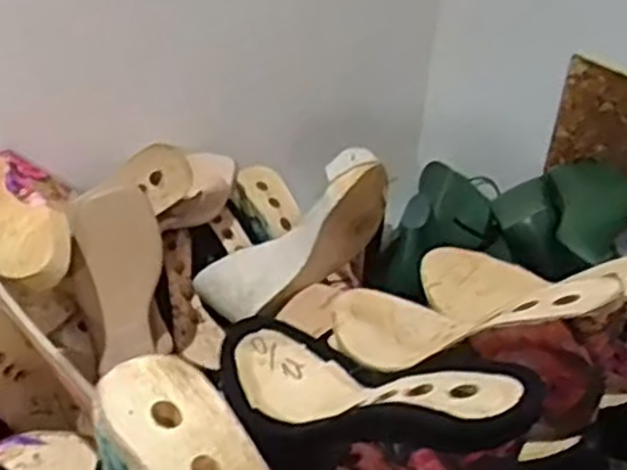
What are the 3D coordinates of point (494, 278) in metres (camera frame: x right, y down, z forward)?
(0.145, 0.035, 0.656)

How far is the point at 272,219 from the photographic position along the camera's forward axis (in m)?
1.023

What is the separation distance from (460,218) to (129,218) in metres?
0.419

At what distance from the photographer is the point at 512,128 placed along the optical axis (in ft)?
3.719

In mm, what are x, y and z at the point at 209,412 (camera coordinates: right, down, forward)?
(-54, 92, 435)

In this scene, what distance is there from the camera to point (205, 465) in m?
0.419

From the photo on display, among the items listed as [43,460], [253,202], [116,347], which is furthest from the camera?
[253,202]

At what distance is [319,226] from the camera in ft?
2.702

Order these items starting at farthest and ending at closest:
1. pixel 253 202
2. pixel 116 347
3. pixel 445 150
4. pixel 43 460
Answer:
pixel 445 150
pixel 253 202
pixel 116 347
pixel 43 460

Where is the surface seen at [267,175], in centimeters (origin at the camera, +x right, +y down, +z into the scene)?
(-5.8, -7.5, 105.5)

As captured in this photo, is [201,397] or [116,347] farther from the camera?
[116,347]

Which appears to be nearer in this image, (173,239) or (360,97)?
(173,239)

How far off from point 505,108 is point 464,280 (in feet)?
1.761

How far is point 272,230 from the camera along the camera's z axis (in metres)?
1.024

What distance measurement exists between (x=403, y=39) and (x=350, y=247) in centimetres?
46.7

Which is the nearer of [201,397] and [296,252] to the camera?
[201,397]

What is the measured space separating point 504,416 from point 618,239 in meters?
0.568

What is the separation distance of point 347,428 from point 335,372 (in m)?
0.097

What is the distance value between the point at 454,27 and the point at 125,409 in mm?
861

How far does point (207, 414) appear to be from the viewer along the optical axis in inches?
17.07

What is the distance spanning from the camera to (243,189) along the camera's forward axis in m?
1.035

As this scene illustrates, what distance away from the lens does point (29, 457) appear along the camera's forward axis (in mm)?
658

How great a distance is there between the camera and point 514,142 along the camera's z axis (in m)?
1.142
